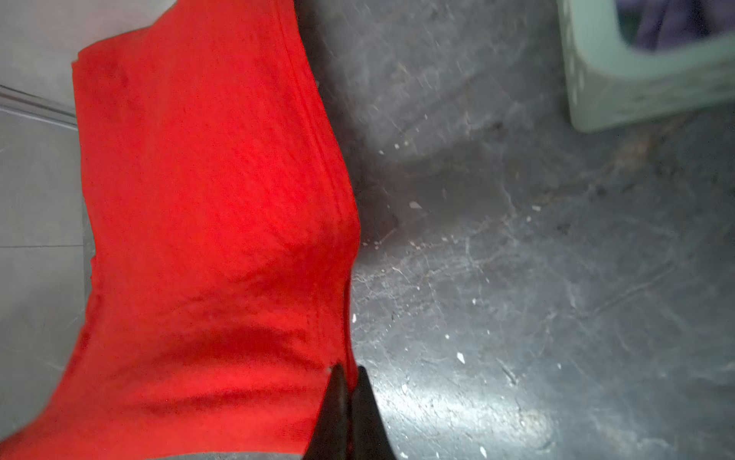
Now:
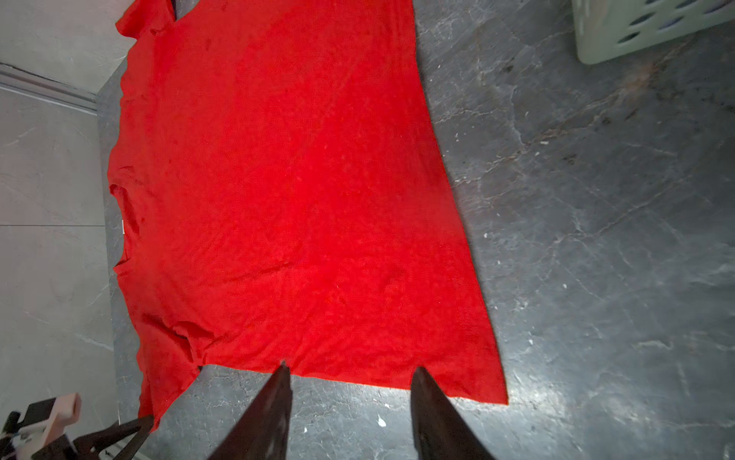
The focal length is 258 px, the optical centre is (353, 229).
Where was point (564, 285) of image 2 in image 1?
[558, 365]
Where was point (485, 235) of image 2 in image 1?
[473, 301]
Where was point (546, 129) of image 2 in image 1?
[538, 194]
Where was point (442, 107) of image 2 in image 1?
[429, 159]
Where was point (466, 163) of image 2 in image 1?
[454, 221]
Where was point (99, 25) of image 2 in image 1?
[81, 44]
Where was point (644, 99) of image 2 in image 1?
[641, 172]
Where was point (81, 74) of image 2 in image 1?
[63, 90]
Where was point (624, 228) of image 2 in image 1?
[622, 309]
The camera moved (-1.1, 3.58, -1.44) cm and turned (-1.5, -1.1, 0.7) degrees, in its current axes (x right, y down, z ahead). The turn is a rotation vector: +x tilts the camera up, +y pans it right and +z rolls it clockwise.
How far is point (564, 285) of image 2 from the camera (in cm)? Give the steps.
Match in image 1: (558, 365)
Lens distortion: small, but non-square pixels can throw off triangulation
Estimated depth ≈ 16.6 cm
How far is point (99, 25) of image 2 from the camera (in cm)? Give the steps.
Match in image 1: (81, 44)
Lens distortion: small, but non-square pixels can throw off triangulation
Estimated depth ≈ 46.0 cm
